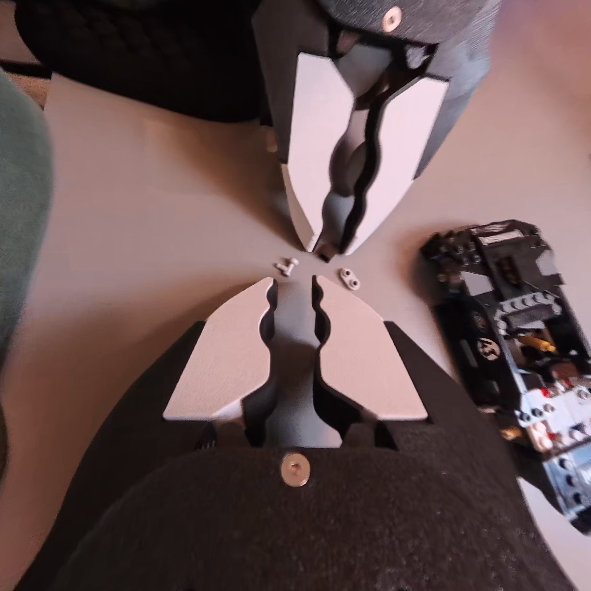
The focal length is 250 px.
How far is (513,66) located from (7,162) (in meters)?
0.397

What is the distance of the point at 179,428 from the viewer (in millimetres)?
61

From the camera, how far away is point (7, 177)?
0.131m

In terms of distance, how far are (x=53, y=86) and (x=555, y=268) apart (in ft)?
1.155

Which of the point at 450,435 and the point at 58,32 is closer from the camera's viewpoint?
the point at 450,435

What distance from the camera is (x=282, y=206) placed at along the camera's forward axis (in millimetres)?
172

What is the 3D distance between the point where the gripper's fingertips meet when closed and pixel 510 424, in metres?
0.152

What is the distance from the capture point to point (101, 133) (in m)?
0.168

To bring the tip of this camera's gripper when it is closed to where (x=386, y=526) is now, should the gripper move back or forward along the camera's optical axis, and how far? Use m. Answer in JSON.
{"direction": "back", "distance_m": 0.102}

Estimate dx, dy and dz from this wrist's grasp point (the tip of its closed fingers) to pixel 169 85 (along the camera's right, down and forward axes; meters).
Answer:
(-0.085, -0.135, 0.024)

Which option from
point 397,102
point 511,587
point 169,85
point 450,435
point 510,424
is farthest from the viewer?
point 169,85

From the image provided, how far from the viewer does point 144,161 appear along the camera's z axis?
0.550 feet

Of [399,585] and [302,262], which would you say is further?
[302,262]

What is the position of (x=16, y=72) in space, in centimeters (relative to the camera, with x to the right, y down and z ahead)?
(-20.4, -16.4, 18.2)

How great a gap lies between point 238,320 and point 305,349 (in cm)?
6.7

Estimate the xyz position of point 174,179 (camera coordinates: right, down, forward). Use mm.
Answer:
(-82, -78, 167)

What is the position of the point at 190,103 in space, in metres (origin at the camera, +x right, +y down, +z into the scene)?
(-0.073, -0.134, 0.173)

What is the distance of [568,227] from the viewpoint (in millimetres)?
196

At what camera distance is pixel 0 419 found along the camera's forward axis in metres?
0.124

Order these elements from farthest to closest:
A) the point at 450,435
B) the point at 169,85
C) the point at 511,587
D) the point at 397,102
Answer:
the point at 169,85 > the point at 397,102 > the point at 450,435 > the point at 511,587

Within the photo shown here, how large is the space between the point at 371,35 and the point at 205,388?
14.4 centimetres

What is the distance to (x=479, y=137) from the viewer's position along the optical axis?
0.678 feet

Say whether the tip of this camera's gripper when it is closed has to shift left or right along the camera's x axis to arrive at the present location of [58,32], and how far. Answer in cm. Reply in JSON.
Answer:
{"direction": "left", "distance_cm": 15.4}

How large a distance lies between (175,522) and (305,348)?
11.2 cm

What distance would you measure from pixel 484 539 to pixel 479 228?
161 millimetres

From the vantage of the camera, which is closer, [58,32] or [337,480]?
[337,480]

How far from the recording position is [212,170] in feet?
0.564
